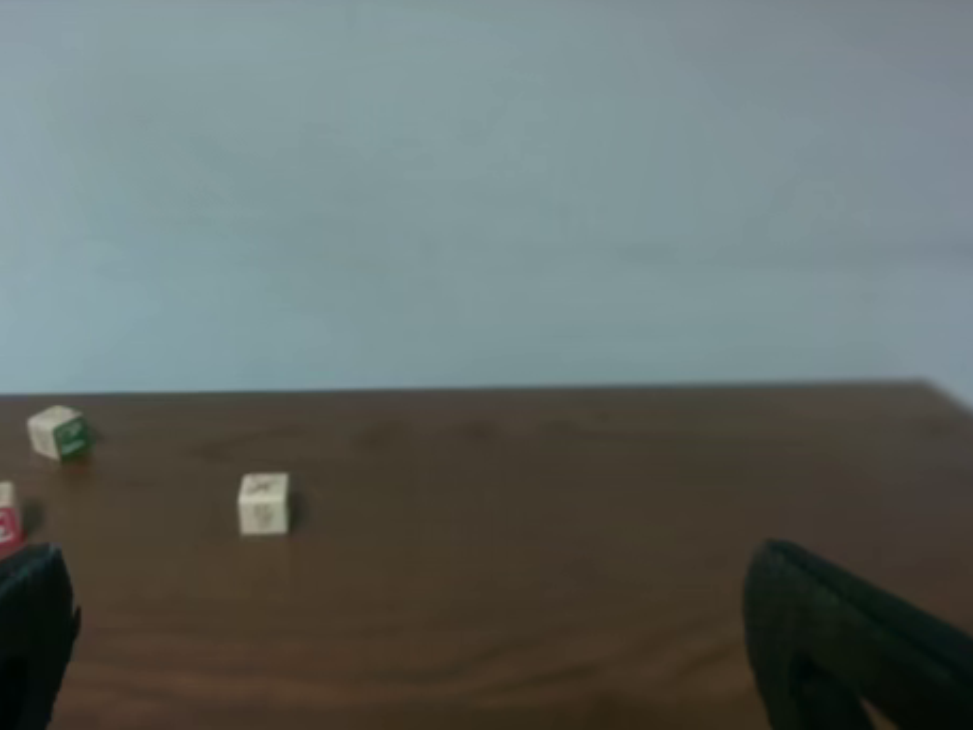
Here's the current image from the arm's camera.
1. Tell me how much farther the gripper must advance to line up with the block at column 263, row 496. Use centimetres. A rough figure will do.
31 centimetres
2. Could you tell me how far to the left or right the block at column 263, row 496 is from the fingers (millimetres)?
91 millimetres to the left
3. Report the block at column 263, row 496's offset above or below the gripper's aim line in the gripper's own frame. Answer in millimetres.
214 millimetres down
